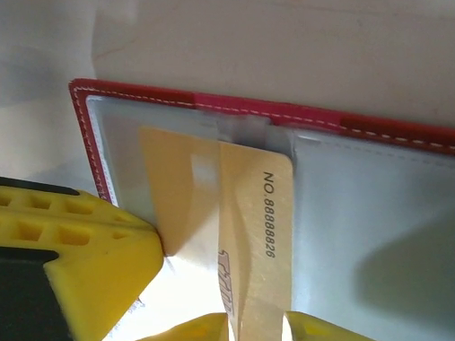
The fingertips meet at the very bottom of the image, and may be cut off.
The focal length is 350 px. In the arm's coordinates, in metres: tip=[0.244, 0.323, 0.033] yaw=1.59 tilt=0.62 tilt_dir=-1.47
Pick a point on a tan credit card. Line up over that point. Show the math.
Tan credit card: pixel (202, 179)
Spot straight below the gripper: (281, 301)
Offset right in the image: about -0.027 m
Offset up in the image: about 0.032 m
Image right, in the arm's axes = (cos(yaw), sin(yaw)) = (cos(1.59), sin(1.59)) = (-0.019, 1.000)
Image up, in the arm's axes = (-sin(yaw), cos(yaw)) = (-1.000, -0.019)
Move = offset right * image right + offset up * image up = -0.027 * (-0.019, 1.000) + 0.032 * (-1.000, -0.019) = (-0.031, -0.028) m
Goal = tip + move = (0.244, 0.323) + (-0.031, -0.028) = (0.213, 0.295) m
Length of the move = sqrt((-0.031)^2 + (-0.028)^2) = 0.042 m
Lined up to begin with (within 0.02 m)? 0.042 >= 0.02, so no
